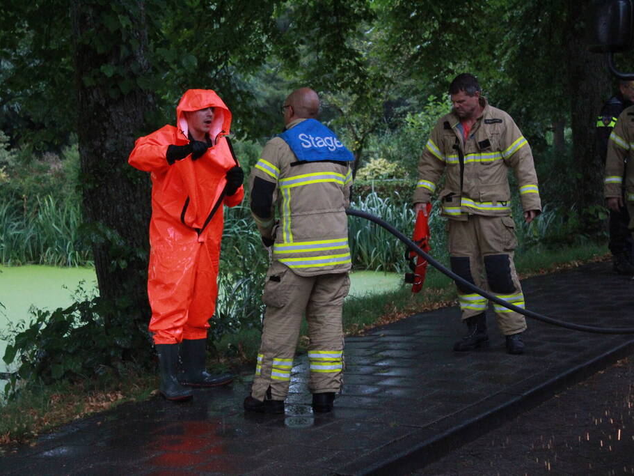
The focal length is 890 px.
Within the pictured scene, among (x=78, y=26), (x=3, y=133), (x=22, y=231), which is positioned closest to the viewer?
(x=78, y=26)

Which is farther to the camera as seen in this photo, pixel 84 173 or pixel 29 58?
pixel 29 58

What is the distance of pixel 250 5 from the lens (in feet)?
33.4

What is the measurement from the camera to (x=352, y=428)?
15.9 ft

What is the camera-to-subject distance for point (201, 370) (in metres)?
6.04

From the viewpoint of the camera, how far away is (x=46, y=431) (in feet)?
16.5

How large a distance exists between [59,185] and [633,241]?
12246 millimetres

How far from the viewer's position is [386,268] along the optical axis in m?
13.8

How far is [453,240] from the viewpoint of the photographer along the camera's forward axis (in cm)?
700

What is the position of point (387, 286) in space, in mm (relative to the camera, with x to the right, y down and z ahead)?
(984, 675, 12328)

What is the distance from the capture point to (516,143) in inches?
262

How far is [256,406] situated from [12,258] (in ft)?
35.0

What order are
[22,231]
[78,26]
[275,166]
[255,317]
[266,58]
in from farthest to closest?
[22,231]
[266,58]
[255,317]
[78,26]
[275,166]

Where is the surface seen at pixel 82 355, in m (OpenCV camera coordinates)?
(-1.62, 0.81, 6.14)

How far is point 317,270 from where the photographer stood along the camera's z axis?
514 cm

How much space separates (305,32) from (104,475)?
8762 mm

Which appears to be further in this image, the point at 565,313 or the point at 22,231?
the point at 22,231

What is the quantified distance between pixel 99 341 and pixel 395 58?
932 centimetres

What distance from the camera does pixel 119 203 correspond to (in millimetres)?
6467

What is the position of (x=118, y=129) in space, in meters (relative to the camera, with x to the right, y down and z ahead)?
(-1.44, -0.79, 6.43)

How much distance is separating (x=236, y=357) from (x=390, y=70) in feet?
29.6

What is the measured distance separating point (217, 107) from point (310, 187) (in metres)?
1.00

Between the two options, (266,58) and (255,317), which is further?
(266,58)
